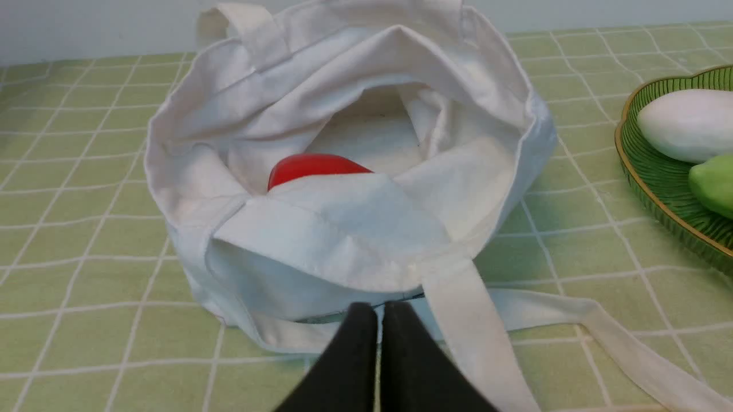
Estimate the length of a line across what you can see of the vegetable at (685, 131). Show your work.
True span ≈ 4.7 cm
Edge pixels: (685, 90), (685, 161)
Apparent span = 161 − 90 = 71 px
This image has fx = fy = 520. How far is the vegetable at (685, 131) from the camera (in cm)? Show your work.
Depth = focal length × true span ÷ apparent span = 520 × 4.7 ÷ 71 = 34.4 cm
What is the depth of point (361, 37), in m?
0.334
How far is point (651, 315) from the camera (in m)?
0.285
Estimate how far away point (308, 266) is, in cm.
23.4
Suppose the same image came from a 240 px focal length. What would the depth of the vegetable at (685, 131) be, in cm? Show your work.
Depth = focal length × true span ÷ apparent span = 240 × 4.7 ÷ 71 = 15.9 cm
